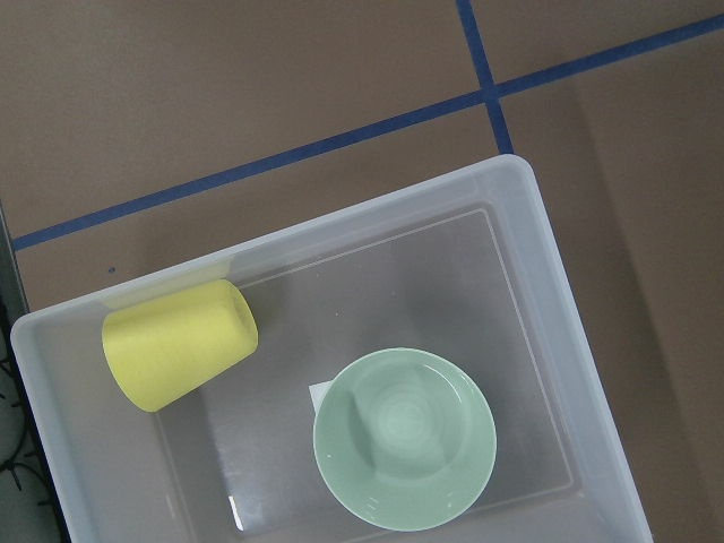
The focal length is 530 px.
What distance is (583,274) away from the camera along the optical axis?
0.375 meters

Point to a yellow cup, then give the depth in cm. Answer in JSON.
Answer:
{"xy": [179, 342], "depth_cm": 34.1}

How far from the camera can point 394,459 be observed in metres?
0.390

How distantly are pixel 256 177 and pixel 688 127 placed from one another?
12.31 inches

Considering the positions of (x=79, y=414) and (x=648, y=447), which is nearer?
(x=79, y=414)

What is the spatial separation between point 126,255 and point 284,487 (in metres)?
0.219

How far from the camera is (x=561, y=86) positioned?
0.376m

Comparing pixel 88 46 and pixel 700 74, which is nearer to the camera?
pixel 700 74

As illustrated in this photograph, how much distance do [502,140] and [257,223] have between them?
0.632 ft

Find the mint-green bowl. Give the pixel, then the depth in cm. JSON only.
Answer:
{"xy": [404, 437], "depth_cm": 38.7}

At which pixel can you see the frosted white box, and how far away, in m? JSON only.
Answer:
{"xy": [339, 225], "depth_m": 0.321}

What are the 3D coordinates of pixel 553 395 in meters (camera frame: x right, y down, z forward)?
(0.137, 0.086, 0.376)

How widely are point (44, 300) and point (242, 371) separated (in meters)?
0.175

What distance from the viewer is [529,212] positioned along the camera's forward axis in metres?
0.297

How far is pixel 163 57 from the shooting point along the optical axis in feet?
1.354

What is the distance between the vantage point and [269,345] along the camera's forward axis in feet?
1.318

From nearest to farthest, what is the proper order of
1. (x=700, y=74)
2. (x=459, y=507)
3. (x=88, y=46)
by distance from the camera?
(x=459, y=507)
(x=700, y=74)
(x=88, y=46)

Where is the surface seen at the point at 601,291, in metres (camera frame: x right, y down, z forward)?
(0.169, 0.012, 0.374)

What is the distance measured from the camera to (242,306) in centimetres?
37.3

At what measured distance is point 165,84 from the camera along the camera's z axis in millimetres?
413
